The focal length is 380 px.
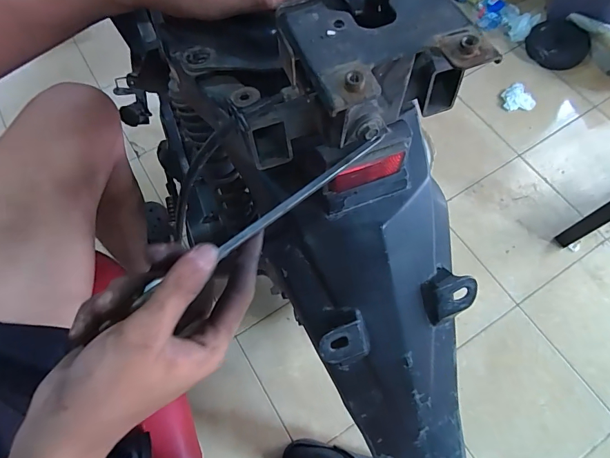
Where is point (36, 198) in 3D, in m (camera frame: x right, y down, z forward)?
(-0.317, -0.036, 0.454)

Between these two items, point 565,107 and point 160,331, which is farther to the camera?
point 565,107

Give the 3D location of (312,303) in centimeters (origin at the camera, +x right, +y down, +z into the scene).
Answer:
(0.7, 6.6, 33.6)

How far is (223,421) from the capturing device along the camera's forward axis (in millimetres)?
851

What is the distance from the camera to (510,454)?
0.82m

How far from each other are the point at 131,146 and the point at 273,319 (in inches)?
26.52

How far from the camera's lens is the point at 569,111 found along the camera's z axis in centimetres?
116.6

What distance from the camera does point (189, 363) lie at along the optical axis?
22.3cm

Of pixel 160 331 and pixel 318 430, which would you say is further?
pixel 318 430

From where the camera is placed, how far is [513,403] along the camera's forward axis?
2.812 ft

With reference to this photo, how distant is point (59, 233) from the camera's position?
1.513 ft

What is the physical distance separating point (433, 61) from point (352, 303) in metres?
0.19

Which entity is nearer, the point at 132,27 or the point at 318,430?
the point at 132,27

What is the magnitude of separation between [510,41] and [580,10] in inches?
9.85

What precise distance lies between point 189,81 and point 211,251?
0.12 metres

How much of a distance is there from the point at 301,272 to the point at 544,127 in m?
1.13

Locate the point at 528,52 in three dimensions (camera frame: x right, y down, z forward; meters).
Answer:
(0.747, -0.590, 1.279)

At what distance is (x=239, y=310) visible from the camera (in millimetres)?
242

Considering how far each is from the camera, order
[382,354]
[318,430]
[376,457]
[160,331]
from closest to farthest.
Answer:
[160,331], [382,354], [376,457], [318,430]

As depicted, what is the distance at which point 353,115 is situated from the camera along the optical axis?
0.805ft

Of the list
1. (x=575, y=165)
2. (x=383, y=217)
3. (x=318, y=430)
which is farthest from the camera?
(x=575, y=165)

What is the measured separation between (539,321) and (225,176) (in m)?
0.85

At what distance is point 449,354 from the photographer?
38.1 centimetres
